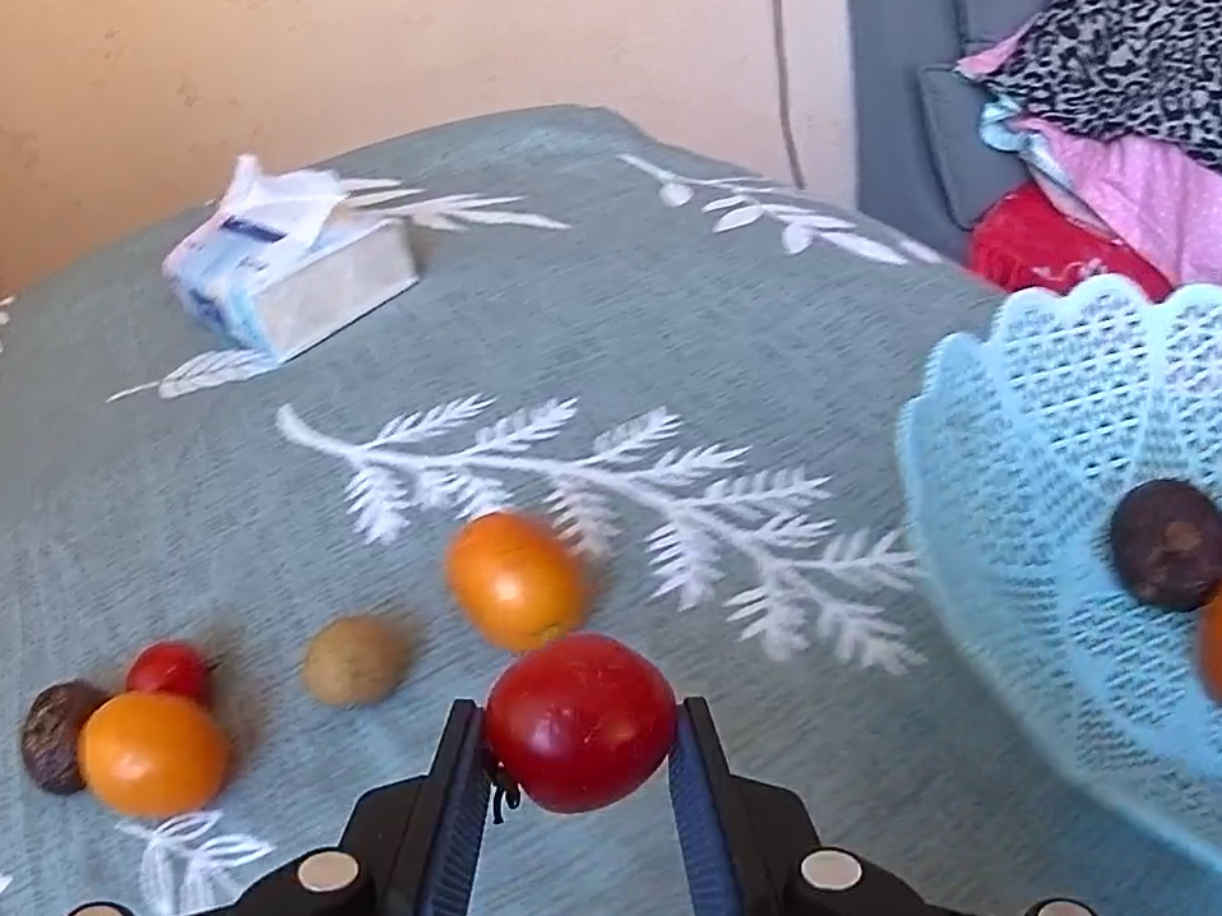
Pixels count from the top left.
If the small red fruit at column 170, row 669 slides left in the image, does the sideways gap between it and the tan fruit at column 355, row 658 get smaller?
no
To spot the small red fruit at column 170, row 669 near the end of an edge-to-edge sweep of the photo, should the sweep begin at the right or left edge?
right
